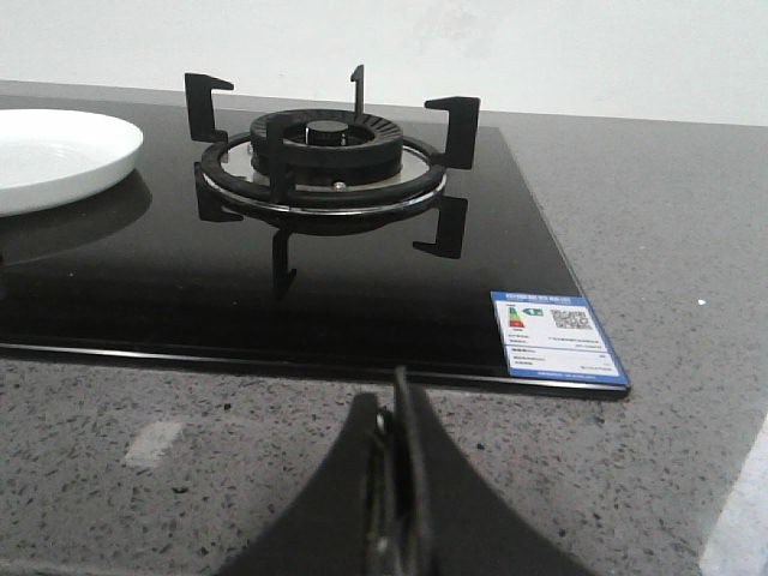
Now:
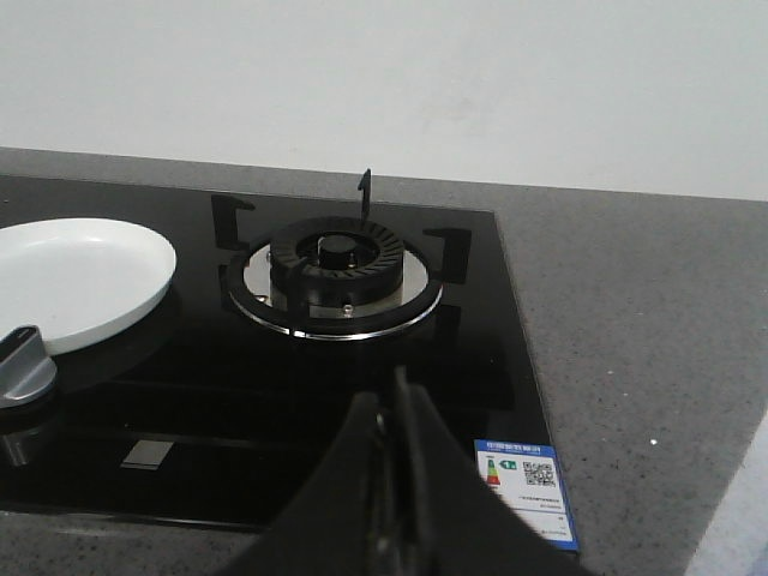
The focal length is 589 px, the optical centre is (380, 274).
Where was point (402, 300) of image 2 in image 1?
[401, 180]
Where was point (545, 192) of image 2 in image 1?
[552, 118]
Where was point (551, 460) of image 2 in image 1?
[584, 308]
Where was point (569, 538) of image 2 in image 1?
[615, 373]
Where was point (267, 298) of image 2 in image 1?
[247, 178]
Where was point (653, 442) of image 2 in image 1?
[701, 302]
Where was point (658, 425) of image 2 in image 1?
[704, 289]
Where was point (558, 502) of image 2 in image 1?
[597, 342]
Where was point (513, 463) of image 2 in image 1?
[538, 311]
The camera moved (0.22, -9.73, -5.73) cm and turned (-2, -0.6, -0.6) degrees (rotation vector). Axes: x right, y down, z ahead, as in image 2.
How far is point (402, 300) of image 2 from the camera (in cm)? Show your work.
Same point in image 1: (401, 180)
Lens distortion: small
With the camera's turn undone = (401, 180) rotated by (2, 0.6, 0.6) degrees = (408, 159)
Parallax in y = 159 - 300 = -141 px
Pixels from centre = 159 - 274 = -115 px
Depth = (focal length × move down - pixels from centre × move ahead) / parallax = (589 × (-9.73) - (-115) × (-5.73)) / (-141) = (-5730.97 - 658.95) / (-141) = -6389.92 / (-141) = 45.3 cm
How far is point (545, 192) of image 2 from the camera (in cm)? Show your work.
Same point in image 1: (552, 118)
Lens distortion: small
With the camera's turn undone = (552, 118) rotated by (2, 0.6, 0.6) degrees = (562, 97)
Parallax in y = 97 - 192 = -95 px
Pixels from centre = 97 - 274 = -177 px
Depth = (focal length × move down - pixels from centre × move ahead) / parallax = (589 × (-9.73) - (-177) × (-5.73)) / (-95) = (-5730.97 - 1014.21) / (-95) = -6745.18 / (-95) = 71.0 cm
